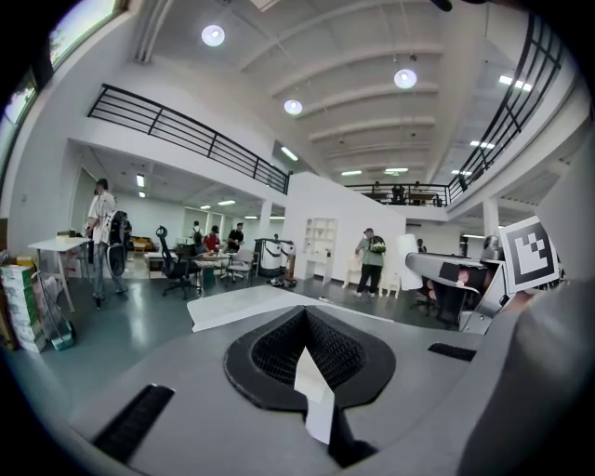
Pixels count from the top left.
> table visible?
Yes
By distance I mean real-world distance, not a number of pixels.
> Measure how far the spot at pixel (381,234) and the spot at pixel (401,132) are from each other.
4.57 m
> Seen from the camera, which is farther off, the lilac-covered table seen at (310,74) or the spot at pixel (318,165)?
Can't see any lilac-covered table
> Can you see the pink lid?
No
